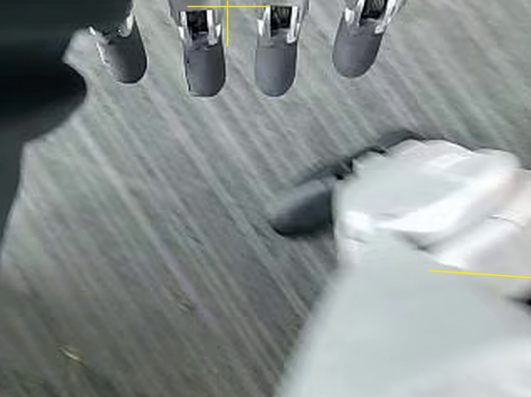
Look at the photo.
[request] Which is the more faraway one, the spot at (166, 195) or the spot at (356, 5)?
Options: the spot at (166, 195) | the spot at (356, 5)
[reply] the spot at (166, 195)
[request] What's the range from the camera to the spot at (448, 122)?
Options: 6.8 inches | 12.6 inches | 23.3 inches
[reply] 23.3 inches
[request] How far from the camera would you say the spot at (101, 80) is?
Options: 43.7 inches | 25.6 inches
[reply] 25.6 inches
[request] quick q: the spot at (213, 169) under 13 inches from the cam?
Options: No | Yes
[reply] No
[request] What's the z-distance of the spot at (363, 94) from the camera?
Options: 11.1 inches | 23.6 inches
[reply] 23.6 inches
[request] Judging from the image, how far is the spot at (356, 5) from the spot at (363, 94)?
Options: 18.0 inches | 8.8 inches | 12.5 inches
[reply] 18.0 inches
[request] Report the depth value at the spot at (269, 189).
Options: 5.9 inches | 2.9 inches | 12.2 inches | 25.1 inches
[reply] 25.1 inches
